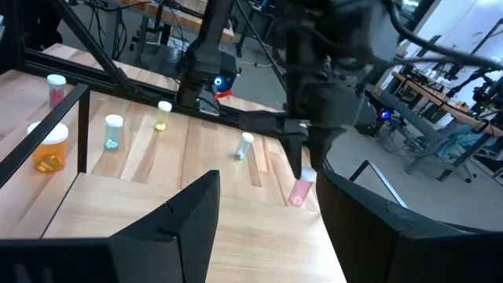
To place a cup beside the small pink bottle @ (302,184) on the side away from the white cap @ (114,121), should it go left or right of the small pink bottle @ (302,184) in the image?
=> Right.
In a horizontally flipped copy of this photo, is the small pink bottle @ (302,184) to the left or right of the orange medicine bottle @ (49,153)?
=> Left.
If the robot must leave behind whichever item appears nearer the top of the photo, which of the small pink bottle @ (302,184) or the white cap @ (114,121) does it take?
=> The small pink bottle.
